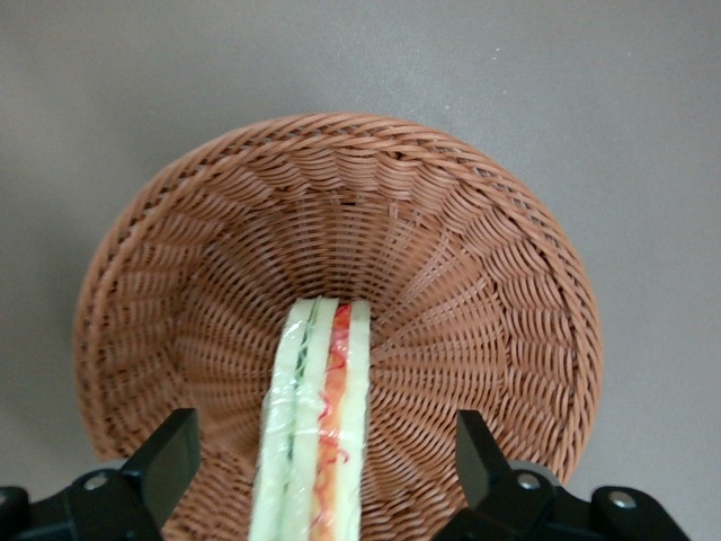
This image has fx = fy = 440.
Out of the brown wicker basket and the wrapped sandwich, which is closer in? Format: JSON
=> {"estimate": "wrapped sandwich"}
